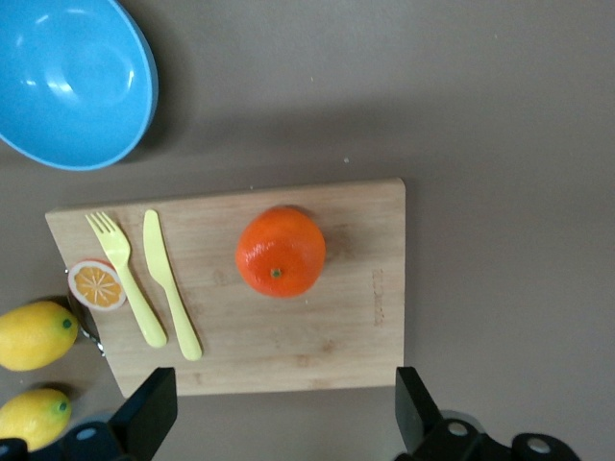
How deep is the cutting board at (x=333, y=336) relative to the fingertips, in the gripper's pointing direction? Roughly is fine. 22 centimetres in the pointing direction.
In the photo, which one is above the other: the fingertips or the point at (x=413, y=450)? In the photo, the fingertips are above the point at (x=413, y=450).
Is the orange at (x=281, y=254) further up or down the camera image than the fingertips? The orange at (x=281, y=254) is further up in the camera image.
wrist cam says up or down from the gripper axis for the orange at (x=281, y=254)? In the picture, up.
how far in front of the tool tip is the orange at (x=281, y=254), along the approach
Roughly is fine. Estimated 13 centimetres.
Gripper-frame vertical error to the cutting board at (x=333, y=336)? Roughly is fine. Move 6 centimetres down.
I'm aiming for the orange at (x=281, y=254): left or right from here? It's left for the orange at (x=281, y=254).
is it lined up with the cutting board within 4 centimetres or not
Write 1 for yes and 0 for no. 0
